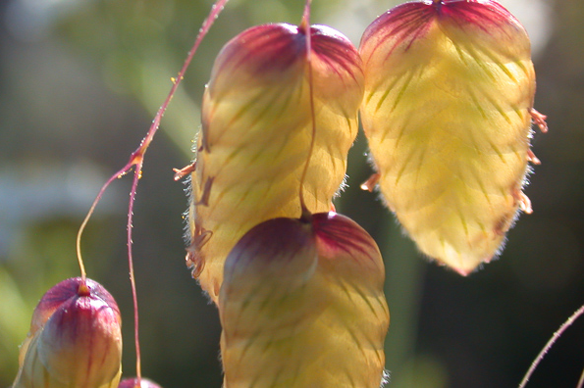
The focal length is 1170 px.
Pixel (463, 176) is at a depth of 2.5 inches.
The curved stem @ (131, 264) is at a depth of 2.6 inches.
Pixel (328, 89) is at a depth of 2.4 inches.
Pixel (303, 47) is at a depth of 2.4 inches.
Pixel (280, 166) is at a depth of 2.4 inches.
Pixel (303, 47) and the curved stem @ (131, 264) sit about 0.6 inches from each other.
